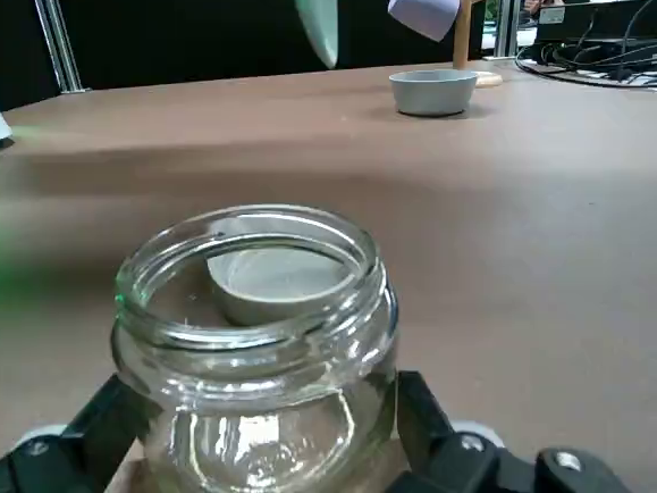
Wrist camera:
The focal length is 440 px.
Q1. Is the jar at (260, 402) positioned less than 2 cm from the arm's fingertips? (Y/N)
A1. N.

